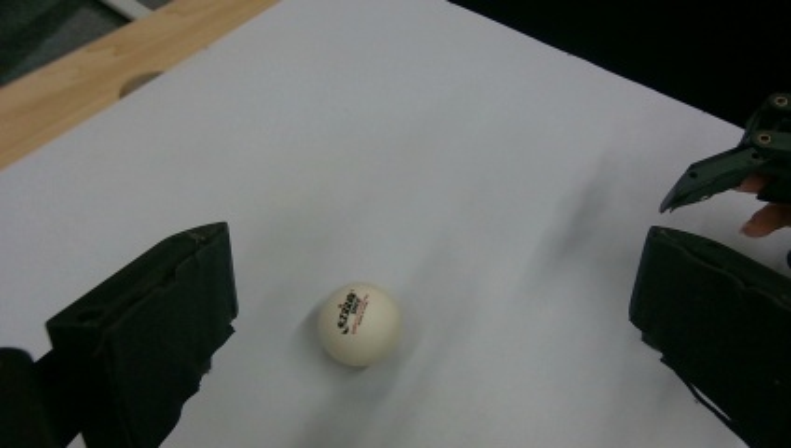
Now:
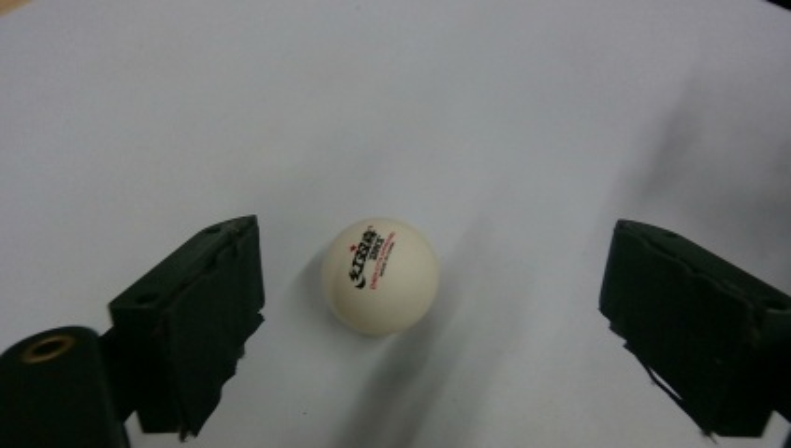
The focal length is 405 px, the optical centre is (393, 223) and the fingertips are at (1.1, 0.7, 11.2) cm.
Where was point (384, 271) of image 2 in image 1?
[361, 322]
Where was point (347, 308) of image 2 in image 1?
[336, 348]
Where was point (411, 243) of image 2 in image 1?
[380, 301]
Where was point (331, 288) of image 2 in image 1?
[325, 333]
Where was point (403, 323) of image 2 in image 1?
[375, 359]
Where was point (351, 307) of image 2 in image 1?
[339, 346]
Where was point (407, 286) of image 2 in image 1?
[377, 332]
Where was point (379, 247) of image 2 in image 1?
[358, 305]
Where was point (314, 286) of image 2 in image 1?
[313, 330]
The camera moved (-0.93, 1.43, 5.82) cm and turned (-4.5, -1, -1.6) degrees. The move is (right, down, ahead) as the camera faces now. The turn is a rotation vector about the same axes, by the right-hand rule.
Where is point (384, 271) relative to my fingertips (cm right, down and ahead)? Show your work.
In image 1: (361, 322)
Lens distortion: small
With the camera's turn undone = (361, 322) rotated by (4.5, 1, 1.6) degrees = (366, 288)
Parallax in x = 366 − 384 = -18 px
Pixels from centre = 366 − 393 = -27 px
Depth = (focal length × move right − pixels from centre × move ahead) / parallax = (405 × (-0.93) − (-27) × 5.82) / (-18) = (-376.65 − (-157.14)) / (-18) = -219.51 / (-18) = 12.2 cm
Right of the camera = (x − centre x) × depth / focal length = (384 − 393) × 12.2 / 405 = -0.3 cm
Down from the camera = (y − centre y) × depth / focal length = (271 − 223) × 12.2 / 405 = 1.4 cm
Offset = (right, down, depth) − fingertips = (-0.3, 1.4, 12.2) − (1.1, 0.7, 11.2) = (-1.4, 0.7, 1.0) cm
Between the fingers? maybe
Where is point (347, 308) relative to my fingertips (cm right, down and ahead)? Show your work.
In image 1: (336, 348)
Lens distortion: small
With the camera's turn undone = (336, 348) rotated by (4.5, 1, 1.6) degrees = (341, 312)
Parallax in x = 341 − 347 = -6 px, too small to triangulate
Depth by eye ≈ 12.4 cm
Right of the camera = (x − centre x) × depth / focal length = (347 − 393) × 12.4 / 405 = -1.4 cm
Down from the camera = (y − centre y) × depth / focal length = (308 − 223) × 12.4 / 405 = 2.6 cm
Offset = (right, down, depth) − fingertips = (-1.4, 2.6, 12.4) − (1.1, 0.7, 11.2) = (-2.5, 1.9, 1.2) cm
Between the fingers? no
